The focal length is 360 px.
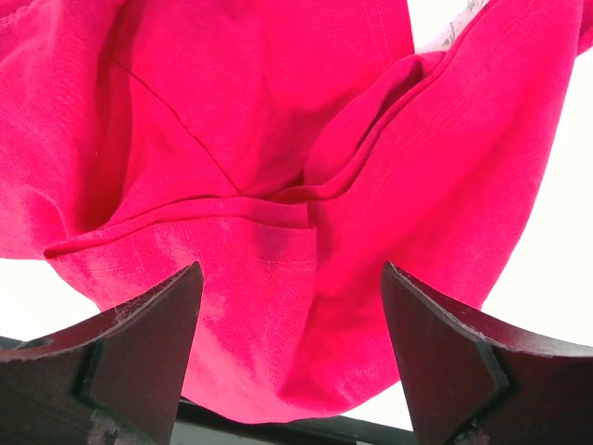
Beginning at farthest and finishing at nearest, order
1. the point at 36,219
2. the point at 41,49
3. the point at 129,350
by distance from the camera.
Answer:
the point at 36,219, the point at 41,49, the point at 129,350

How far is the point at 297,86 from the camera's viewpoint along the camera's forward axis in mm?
180

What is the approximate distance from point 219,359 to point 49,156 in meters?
0.124

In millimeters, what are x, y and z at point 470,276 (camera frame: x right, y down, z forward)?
(92, 28, 189)

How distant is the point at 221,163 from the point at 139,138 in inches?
1.69

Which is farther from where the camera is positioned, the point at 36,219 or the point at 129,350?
the point at 36,219

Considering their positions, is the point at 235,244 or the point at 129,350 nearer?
the point at 129,350

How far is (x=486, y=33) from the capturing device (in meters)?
0.169

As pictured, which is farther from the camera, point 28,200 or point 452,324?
point 28,200

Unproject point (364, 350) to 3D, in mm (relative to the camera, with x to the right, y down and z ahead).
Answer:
(36, 66, 187)

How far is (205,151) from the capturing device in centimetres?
16.8

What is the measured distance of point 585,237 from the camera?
228 mm

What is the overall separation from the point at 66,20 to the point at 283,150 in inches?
4.05

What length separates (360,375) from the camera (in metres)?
0.185

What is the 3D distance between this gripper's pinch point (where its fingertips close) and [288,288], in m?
0.021

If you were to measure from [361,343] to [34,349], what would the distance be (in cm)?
15.1

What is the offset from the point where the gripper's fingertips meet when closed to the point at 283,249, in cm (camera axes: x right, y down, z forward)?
(-0.3, -0.9, 1.4)

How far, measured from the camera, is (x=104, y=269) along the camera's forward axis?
164 millimetres

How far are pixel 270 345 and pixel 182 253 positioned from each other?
6.0 cm

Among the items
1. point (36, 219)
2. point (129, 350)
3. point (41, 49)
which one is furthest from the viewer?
point (36, 219)

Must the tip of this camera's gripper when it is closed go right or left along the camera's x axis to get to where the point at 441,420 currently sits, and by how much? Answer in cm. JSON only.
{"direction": "right", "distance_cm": 3.9}

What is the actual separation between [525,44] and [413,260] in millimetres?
117

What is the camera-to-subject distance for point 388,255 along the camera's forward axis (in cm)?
18.9

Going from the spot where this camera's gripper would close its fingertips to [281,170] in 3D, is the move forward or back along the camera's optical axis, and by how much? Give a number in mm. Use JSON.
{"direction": "forward", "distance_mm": 28}

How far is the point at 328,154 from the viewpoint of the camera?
168 millimetres

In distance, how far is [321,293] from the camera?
0.188m

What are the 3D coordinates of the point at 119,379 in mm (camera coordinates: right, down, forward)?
(-39, 35, 80)
